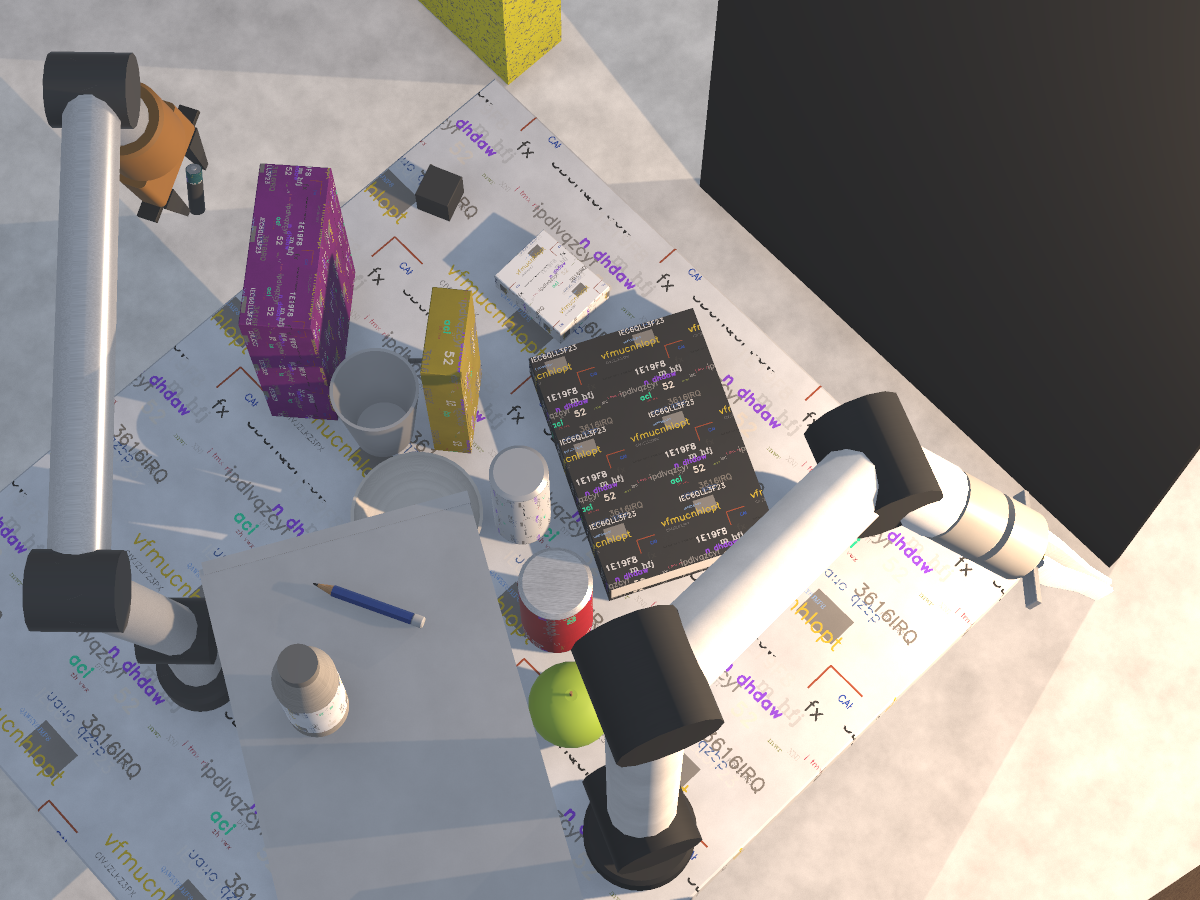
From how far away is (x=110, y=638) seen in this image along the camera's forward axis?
83.34 inches

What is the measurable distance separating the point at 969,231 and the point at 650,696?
120.8 cm

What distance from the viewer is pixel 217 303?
3039 mm

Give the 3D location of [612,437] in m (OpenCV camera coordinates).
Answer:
(0.012, -0.012, 2.148)

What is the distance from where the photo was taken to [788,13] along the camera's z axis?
8.305 feet

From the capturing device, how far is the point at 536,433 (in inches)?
86.07

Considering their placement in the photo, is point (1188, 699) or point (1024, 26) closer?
point (1024, 26)

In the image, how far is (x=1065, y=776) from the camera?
2.831m

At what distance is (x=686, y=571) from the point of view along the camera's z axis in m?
2.132

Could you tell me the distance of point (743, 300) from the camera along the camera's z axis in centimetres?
304.4

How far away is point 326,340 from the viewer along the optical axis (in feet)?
6.808

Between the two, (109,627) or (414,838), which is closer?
(109,627)

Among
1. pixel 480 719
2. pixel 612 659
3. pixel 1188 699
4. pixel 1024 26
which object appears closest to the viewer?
pixel 612 659

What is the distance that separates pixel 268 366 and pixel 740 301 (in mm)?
1095

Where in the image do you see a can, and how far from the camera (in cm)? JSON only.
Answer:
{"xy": [520, 494], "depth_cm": 202.4}

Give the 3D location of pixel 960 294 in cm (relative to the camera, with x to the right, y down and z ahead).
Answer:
(42.2, -18.2, 269.5)

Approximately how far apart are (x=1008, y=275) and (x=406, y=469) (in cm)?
78.3

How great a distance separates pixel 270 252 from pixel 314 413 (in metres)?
0.222
